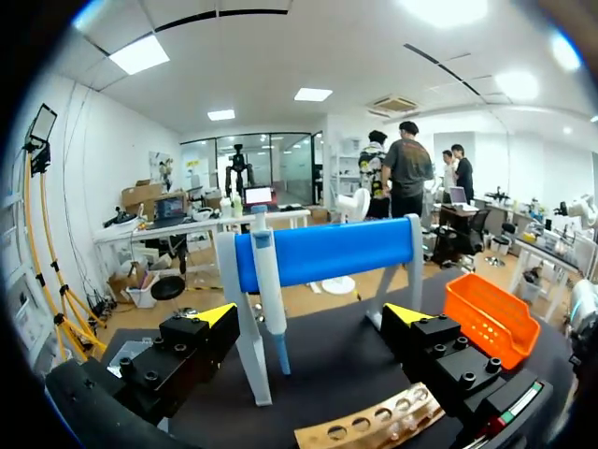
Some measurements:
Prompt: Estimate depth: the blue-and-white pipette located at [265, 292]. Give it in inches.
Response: 8.0 inches.

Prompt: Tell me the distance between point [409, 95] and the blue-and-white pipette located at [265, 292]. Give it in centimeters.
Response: 402.7 centimeters.

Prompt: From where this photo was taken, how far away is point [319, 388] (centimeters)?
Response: 26.9 centimeters.

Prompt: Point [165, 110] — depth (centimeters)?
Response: 250.5 centimeters.

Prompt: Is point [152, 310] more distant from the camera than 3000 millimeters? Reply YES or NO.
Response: NO.

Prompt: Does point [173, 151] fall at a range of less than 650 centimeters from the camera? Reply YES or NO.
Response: YES.

